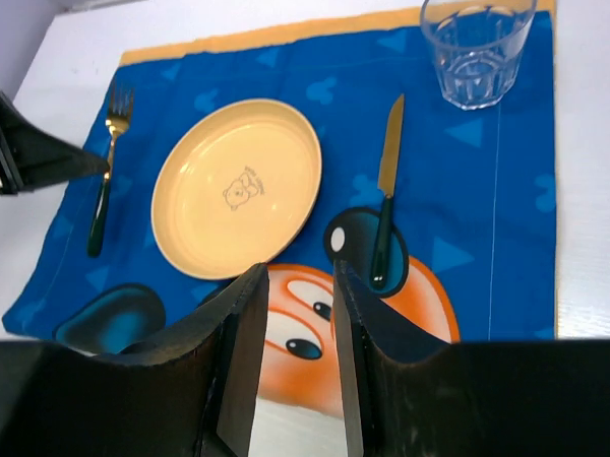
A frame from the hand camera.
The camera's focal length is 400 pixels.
How far apart are the fingertips and the knife at (394, 125)?
a. 11 inches
b. 22 inches
a. 11 inches
how far forward along the approach axis is the dark green handle at (383, 238) relative to the finger tips
a. 10 inches
b. 32 inches
c. 17 inches
d. 5 inches
d. 5 inches
How much distance separates the camera from the plate at (236, 189)?
a. 10 inches
b. 17 inches
b. 17 inches
is the gripper right of the plate at (236, 189)
a. Yes
b. No
a. Yes
State whether the dark green handle at (383, 238) appears left or right of the gripper.
a. left
b. right
b. right
What lateral offset separates the placemat at (471, 272) from the gripper's fingertips?
a. right: 5 inches
b. left: 5 inches
a. right: 5 inches
Along the gripper's pointing direction, how far is the fingertip plane from the placemat at (471, 272)? Answer in inches. No need to be exact.
4 inches
